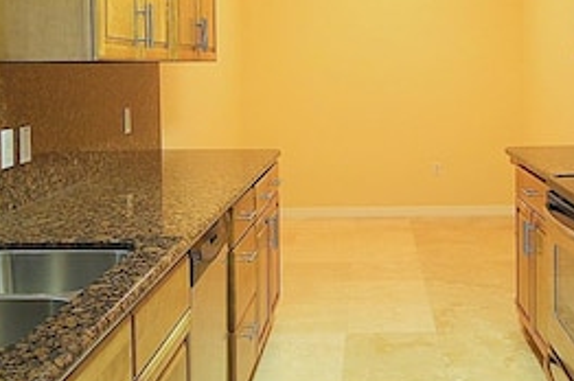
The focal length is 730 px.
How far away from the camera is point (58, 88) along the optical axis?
9.99 feet

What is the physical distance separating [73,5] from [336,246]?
3.58 m

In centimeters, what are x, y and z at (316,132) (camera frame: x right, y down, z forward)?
(28, -53, 657)

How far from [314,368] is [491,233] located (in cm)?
290

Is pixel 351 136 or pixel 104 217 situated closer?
pixel 104 217

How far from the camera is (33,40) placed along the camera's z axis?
8.08 ft

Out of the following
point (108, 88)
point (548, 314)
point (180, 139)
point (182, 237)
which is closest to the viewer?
point (182, 237)

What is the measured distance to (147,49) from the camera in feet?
9.70

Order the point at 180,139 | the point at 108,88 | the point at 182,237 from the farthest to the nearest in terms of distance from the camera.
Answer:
the point at 180,139 > the point at 108,88 > the point at 182,237

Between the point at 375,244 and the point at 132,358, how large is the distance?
4185 millimetres

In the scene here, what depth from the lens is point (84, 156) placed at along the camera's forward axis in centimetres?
334

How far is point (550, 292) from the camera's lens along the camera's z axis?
283 cm

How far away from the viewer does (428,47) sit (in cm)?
632

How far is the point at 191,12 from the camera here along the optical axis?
3.68 metres

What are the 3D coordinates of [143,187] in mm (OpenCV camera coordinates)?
(-529, -23, 2864)

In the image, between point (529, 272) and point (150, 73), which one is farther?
point (150, 73)

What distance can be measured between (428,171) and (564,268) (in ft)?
12.9

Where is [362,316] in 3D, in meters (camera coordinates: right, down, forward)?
(0.44, 0.69, 4.12)

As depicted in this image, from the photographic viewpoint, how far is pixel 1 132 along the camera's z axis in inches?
100

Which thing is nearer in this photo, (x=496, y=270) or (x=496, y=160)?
(x=496, y=270)

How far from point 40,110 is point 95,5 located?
622mm

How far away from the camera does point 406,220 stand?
6.46m

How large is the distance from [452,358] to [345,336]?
60 cm
